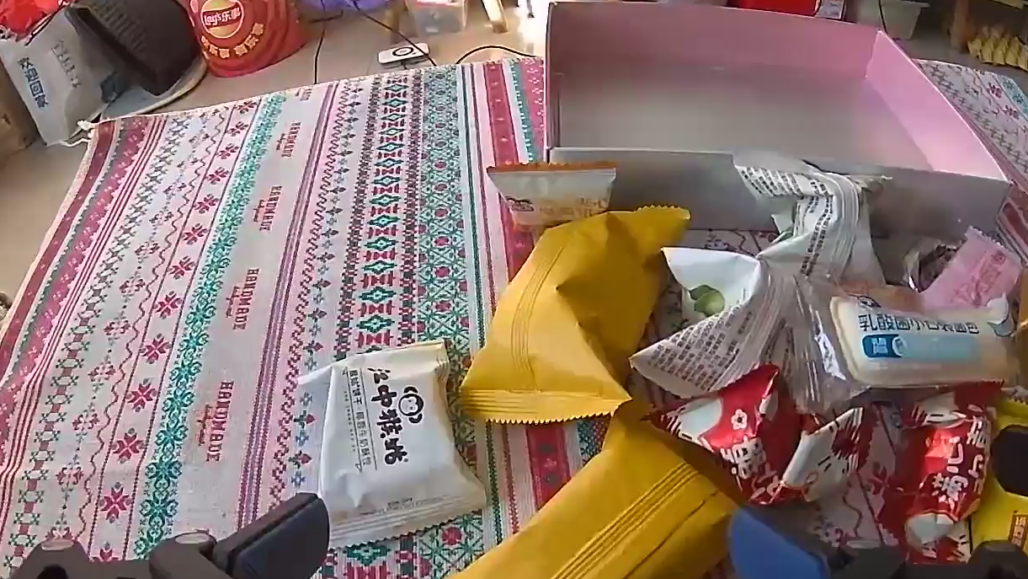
Q: Would a gripper entering from the right border of the photo reach the pink box seen at (673, 91) sooner than one entering from the left border?
A: Yes
Q: Which half of the photo could be discarded by mistake without losing the part of the pink box seen at (673, 91), right or left?
A: Left
